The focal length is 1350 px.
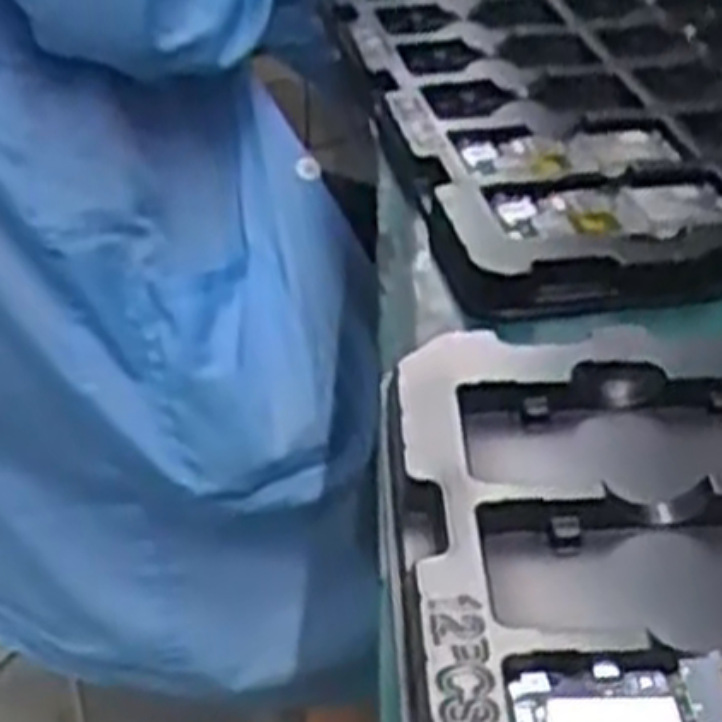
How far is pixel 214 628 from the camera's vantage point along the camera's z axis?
1.112 meters

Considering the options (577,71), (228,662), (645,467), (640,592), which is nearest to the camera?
(640,592)

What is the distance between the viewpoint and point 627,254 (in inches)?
27.31

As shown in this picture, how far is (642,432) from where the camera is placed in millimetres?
587

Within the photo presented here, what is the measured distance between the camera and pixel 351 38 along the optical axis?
3.594ft

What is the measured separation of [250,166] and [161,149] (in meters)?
0.084

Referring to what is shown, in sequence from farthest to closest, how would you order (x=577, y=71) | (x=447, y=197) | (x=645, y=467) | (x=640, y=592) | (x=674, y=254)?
1. (x=577, y=71)
2. (x=447, y=197)
3. (x=674, y=254)
4. (x=645, y=467)
5. (x=640, y=592)

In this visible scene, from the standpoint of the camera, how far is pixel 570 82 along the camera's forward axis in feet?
3.167

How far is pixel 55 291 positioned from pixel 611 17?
1.600ft

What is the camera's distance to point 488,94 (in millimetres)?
975

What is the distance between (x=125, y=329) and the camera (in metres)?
1.003

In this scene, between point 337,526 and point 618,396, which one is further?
point 337,526

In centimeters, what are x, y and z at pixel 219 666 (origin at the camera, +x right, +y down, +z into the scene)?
(-12.0, 26.0, 112.7)

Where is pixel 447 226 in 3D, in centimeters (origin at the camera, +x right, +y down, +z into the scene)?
(4.7, -7.1, 74.7)

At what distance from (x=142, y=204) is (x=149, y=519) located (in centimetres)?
24.4

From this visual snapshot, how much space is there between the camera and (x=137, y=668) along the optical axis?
3.751ft

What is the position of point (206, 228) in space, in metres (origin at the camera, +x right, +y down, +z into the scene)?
(-0.120, -0.101, 1.071)

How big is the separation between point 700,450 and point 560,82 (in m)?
0.448

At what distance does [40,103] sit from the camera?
1.033m

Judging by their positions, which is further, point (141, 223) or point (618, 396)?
point (141, 223)

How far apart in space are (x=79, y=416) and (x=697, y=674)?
0.670 metres

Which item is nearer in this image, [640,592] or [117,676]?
[640,592]

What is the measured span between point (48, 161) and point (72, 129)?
0.106 ft
